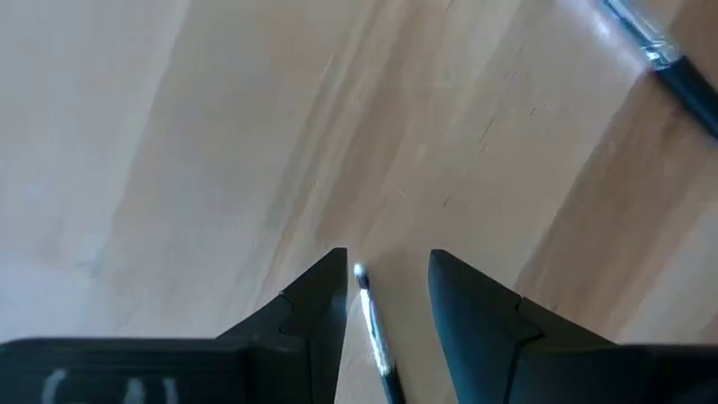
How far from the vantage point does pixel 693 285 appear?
11.9 centimetres

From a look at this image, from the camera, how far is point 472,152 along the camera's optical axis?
112mm

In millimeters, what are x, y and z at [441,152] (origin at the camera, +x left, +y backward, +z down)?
(-25, -112, -17)

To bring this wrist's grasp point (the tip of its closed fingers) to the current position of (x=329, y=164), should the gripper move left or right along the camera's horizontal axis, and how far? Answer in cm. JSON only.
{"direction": "left", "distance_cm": 2.0}

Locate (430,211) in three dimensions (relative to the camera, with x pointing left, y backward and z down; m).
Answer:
(-0.022, -0.116, 0.002)

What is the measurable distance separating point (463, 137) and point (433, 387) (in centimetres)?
8.8

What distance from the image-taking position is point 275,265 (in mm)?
121

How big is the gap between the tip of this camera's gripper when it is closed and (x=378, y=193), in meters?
0.024

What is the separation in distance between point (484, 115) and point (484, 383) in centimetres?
7.4

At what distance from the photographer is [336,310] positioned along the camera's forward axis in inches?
3.16

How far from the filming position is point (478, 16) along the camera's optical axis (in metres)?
0.104

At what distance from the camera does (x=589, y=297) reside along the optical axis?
12.1 cm

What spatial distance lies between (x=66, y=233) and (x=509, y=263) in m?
0.148

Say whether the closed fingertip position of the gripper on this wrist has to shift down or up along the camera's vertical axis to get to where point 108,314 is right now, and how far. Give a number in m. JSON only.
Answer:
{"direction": "down", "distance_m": 0.019}

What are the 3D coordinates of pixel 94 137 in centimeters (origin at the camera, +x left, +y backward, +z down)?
(8.4, -11.4, -2.2)

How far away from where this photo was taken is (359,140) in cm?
11.2

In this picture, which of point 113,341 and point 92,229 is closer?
point 113,341

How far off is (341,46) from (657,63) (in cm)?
9.3

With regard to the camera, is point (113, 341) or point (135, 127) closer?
point (113, 341)

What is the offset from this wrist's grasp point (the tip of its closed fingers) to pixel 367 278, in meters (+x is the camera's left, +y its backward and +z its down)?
(0.008, -0.011, 0.005)

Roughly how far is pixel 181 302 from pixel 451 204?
9.7cm

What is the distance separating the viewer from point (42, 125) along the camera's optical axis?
0.372 ft

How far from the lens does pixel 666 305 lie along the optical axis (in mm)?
121

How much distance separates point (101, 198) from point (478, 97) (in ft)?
0.407
